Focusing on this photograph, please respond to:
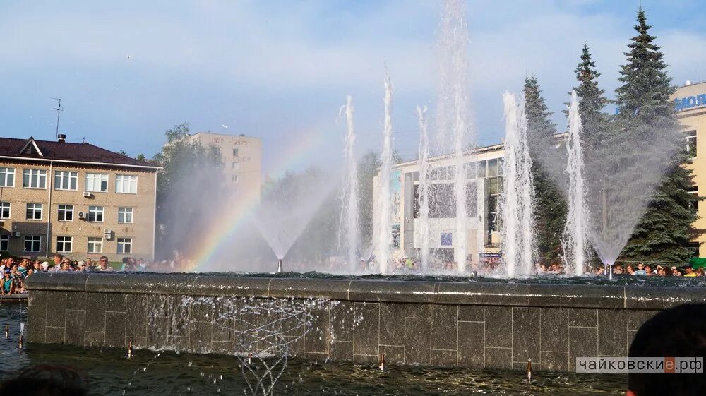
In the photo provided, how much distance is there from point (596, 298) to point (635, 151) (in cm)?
2768

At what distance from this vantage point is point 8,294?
18797 mm

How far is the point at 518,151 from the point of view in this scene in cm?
2603

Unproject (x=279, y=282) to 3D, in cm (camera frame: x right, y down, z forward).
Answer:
(-95, 111, 860)

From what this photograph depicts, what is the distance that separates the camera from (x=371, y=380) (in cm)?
738

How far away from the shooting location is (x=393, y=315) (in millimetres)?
8219

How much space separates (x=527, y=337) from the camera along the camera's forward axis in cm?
783

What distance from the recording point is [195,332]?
8938 millimetres

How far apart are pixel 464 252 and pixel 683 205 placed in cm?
1838

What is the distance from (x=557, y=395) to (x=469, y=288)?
1.69 meters

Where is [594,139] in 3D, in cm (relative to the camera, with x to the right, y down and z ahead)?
(1275, -310, 3488)

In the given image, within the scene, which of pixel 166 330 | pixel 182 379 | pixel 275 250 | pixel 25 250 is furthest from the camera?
pixel 25 250

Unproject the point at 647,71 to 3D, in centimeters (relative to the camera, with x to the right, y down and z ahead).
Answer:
(1479, -634, 3309)

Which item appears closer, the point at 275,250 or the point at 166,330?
the point at 166,330

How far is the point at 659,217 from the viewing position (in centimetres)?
3241

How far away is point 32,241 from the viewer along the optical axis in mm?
53844

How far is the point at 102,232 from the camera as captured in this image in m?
56.5

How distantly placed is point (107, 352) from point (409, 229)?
51558mm

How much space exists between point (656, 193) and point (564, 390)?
95.0 feet

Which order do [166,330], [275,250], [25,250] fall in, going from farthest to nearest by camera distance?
1. [25,250]
2. [275,250]
3. [166,330]

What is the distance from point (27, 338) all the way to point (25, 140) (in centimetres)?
5337

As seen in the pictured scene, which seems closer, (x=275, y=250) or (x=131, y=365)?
(x=131, y=365)

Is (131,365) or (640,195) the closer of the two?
(131,365)
